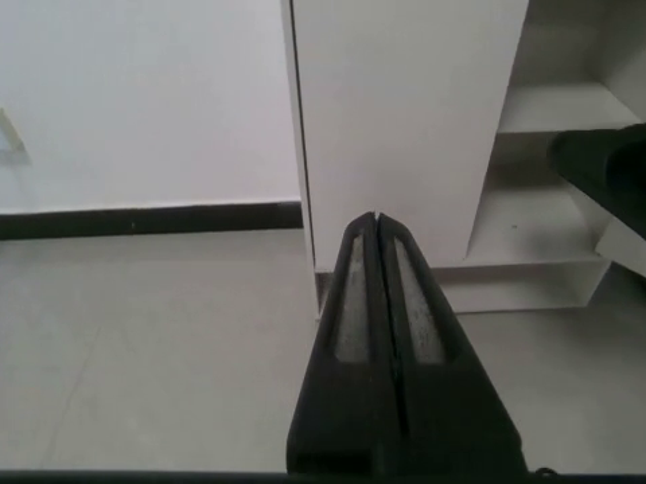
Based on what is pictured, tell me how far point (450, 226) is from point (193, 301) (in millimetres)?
451

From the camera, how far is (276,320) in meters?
0.734

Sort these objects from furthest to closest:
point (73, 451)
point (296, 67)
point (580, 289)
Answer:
point (580, 289) > point (73, 451) > point (296, 67)

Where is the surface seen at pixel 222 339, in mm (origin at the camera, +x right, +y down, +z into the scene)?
(-161, 157, 713)

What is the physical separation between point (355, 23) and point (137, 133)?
472 millimetres

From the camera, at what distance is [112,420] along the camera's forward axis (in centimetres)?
62.3

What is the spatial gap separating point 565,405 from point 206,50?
2.439 feet

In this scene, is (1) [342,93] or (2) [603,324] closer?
(1) [342,93]

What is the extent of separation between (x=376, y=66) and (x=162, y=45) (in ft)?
1.242

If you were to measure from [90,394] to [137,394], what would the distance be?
7.1 centimetres

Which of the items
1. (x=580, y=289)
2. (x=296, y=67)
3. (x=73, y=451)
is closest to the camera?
(x=296, y=67)

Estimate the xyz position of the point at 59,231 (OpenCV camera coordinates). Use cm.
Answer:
(-50.4, -1.9, 85.8)

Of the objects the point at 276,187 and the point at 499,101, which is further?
the point at 276,187

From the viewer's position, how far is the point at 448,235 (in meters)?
0.601

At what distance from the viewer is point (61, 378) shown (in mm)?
676

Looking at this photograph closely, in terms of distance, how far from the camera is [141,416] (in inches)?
24.64

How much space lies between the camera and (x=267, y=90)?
2.294ft

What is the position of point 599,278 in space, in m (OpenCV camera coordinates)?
(0.446, 0.060, 0.687)

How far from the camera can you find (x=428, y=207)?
0.565 m

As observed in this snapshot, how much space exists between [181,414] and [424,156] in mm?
483

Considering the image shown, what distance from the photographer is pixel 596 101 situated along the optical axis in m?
0.580

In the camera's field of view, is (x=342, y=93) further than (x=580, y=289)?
No

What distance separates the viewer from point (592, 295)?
757mm
